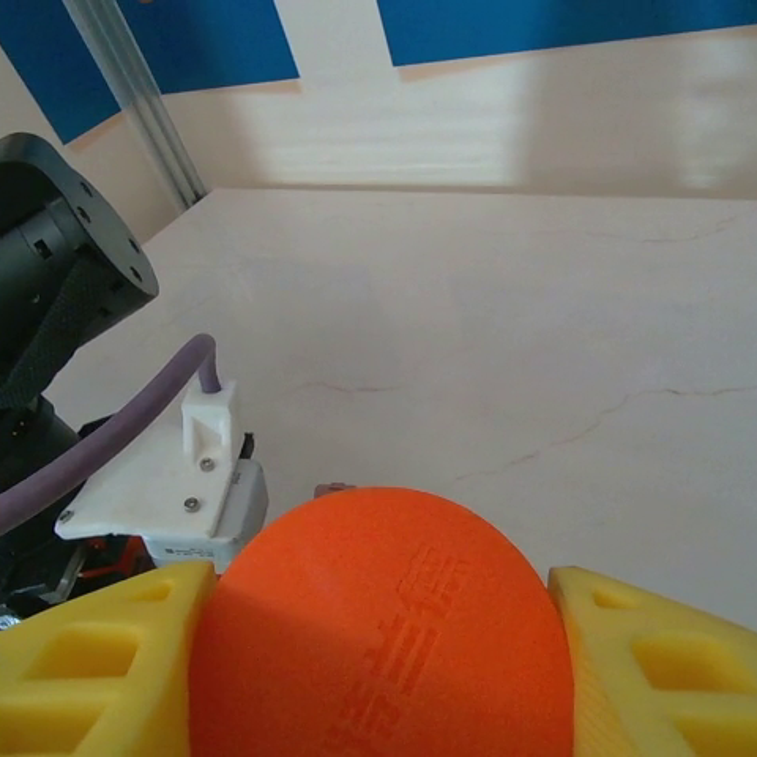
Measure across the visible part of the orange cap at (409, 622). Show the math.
Physical size ≈ 4.6 cm
Endpoints: (199, 622), (560, 622)
Apparent size = 560 - 199 = 361 px
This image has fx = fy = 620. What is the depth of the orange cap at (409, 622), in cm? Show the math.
Depth = focal length × physical size / apparent size = 620 × 4.6 / 361 = 7.9 cm
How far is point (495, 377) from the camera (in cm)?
43.3
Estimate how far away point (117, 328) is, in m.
0.65
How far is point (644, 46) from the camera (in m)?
0.48
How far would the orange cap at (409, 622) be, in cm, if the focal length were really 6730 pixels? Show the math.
Depth = focal length × physical size / apparent size = 6730 × 4.6 / 361 = 85.8 cm
